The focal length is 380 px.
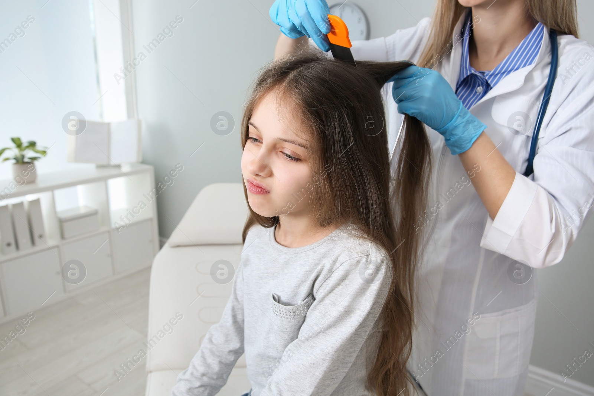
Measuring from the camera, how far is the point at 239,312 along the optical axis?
2.93 ft

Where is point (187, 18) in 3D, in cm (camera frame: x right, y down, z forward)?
(-68, -111, 234)

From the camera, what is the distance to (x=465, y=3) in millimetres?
782

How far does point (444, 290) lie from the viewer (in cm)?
91

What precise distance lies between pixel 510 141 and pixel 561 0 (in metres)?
0.31

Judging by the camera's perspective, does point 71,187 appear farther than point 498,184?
Yes

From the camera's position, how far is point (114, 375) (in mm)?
1737

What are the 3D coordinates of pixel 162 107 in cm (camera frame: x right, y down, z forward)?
(-95, -64, 268)

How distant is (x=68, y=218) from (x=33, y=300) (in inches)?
19.6

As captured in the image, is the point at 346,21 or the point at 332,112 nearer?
the point at 332,112

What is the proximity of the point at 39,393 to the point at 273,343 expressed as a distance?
4.85 ft

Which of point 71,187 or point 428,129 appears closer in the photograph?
point 428,129

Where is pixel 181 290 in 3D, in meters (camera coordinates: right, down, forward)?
(-0.43, 0.35, 1.43)

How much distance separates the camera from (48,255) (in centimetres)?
220

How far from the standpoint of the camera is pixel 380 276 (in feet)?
2.15

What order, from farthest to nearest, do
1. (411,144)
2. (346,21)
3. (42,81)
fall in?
1. (42,81)
2. (346,21)
3. (411,144)

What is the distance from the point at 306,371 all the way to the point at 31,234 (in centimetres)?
214

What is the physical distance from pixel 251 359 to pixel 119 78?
8.44 feet

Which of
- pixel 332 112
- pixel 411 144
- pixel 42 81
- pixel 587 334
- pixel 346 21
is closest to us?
pixel 332 112

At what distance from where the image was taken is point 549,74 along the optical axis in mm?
783

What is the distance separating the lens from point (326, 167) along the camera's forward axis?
2.27 ft

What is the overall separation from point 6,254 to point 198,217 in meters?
1.14

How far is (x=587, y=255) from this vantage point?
144cm
